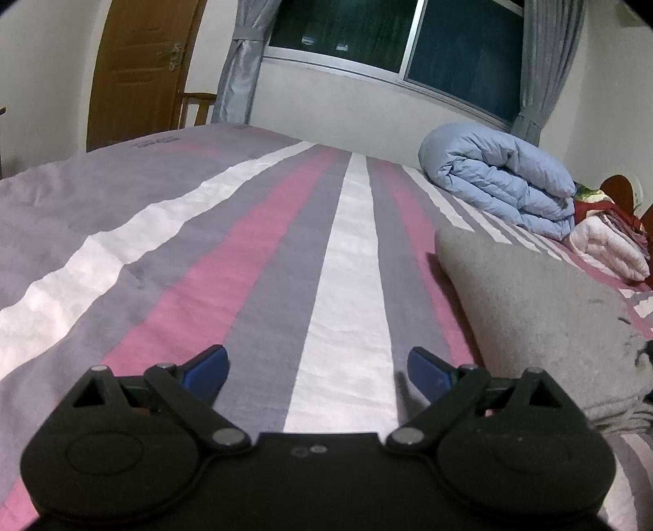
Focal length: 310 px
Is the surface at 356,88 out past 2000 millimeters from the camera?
Nope
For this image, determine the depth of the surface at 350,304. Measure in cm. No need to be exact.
22
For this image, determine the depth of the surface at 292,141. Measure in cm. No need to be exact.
101
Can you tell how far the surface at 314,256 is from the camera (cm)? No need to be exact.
28
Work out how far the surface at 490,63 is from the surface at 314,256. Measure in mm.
1928
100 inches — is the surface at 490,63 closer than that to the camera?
Yep
